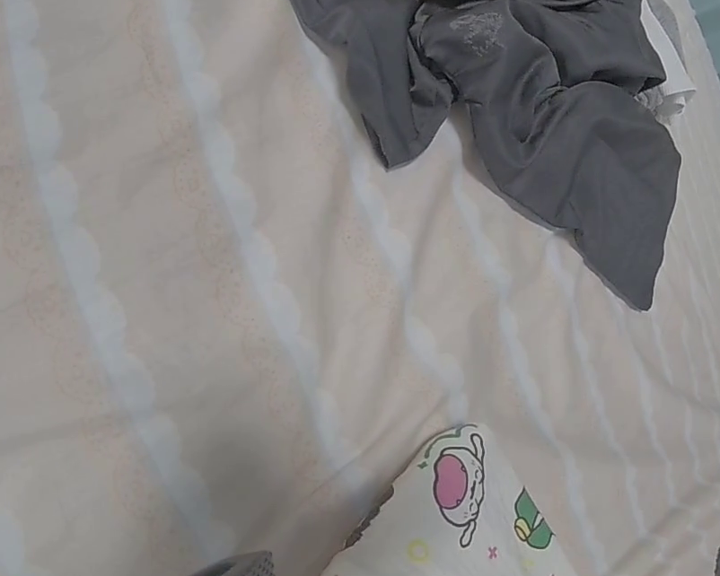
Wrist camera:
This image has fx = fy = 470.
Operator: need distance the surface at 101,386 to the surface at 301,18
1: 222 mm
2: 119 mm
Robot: 1
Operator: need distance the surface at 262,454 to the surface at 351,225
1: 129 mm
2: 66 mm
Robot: 1
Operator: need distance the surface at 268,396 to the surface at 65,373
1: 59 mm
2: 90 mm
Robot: 2
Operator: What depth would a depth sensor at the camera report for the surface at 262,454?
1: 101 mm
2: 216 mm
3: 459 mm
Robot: 2
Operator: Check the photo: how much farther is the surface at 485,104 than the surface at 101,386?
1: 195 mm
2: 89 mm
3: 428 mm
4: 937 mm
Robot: 2
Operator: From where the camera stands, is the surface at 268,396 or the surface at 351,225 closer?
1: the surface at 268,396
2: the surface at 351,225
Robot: 1
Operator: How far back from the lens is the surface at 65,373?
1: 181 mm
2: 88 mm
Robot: 1
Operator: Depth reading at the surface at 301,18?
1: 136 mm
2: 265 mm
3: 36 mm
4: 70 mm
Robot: 2
